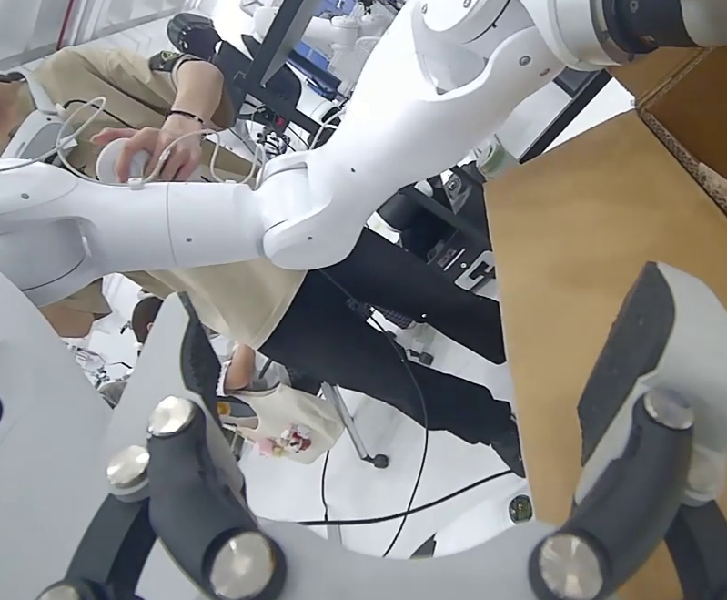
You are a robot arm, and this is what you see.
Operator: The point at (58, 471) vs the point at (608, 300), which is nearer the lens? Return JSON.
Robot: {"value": "point at (608, 300)"}
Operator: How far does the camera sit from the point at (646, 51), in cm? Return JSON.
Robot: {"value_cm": 18.4}
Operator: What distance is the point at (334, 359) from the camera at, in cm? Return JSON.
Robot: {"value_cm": 95.8}
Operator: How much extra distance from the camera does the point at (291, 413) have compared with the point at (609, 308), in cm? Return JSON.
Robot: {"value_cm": 125.8}
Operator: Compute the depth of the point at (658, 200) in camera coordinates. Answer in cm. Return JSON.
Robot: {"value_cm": 20.9}
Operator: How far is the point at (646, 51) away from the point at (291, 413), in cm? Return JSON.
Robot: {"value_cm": 139.7}
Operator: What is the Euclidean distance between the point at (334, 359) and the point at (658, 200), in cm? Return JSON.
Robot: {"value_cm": 79.8}
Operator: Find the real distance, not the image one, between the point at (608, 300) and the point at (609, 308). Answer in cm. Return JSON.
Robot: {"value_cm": 0.5}
